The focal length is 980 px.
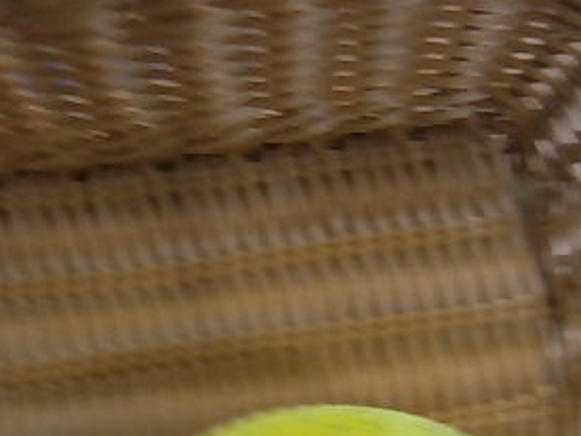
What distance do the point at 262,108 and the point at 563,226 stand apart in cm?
7.8

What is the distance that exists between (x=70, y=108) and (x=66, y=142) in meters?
0.012

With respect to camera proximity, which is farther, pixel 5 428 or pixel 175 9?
pixel 5 428

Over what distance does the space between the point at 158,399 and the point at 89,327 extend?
24 mm

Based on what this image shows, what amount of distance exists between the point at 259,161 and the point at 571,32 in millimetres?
78

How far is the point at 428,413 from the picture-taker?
0.775ft

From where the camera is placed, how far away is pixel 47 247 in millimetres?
240

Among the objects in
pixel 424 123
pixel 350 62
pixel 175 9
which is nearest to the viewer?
pixel 175 9

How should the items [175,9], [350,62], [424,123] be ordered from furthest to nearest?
[424,123] → [350,62] → [175,9]

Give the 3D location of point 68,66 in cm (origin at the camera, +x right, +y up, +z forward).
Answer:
(-4.8, 3.3, 21.3)

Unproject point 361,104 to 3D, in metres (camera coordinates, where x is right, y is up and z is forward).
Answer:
(0.017, 0.027, 0.240)

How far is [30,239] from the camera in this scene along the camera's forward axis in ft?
0.787

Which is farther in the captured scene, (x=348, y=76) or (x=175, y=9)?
(x=348, y=76)

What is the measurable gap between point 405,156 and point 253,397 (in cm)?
7.1

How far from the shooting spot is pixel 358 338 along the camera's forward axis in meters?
0.239

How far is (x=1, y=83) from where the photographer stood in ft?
0.703

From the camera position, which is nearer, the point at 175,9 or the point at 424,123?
the point at 175,9

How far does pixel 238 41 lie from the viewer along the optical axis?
0.702 feet

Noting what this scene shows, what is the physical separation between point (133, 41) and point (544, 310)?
0.117 metres

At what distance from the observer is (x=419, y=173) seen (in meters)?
0.247

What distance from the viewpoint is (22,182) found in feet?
0.794

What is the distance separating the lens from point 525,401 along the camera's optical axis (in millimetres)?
237

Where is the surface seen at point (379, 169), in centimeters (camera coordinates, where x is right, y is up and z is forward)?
(2.2, 1.2, 24.7)
